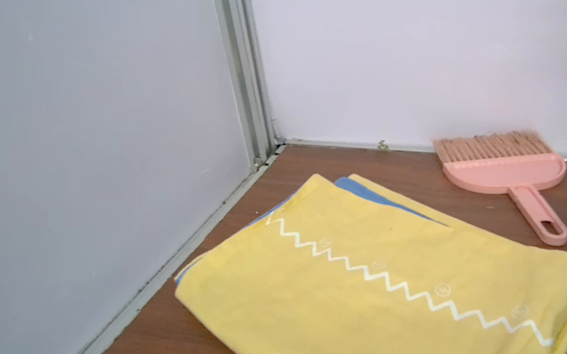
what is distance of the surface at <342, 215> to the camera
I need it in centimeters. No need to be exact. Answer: Approximately 35 centimetres.
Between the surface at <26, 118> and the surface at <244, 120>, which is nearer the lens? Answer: the surface at <26, 118>
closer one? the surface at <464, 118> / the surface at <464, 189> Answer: Looks like the surface at <464, 189>.
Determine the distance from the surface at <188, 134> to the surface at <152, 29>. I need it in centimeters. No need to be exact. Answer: I get 9 centimetres.
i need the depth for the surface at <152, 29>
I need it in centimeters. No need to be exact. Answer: Somewhere near 37 centimetres.
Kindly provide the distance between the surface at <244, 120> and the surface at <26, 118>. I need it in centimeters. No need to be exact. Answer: It comes to 24 centimetres.
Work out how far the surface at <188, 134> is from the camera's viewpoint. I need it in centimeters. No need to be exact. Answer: Roughly 42 centimetres from the viewpoint.
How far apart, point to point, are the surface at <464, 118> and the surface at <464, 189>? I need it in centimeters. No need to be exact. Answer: Just about 12 centimetres.
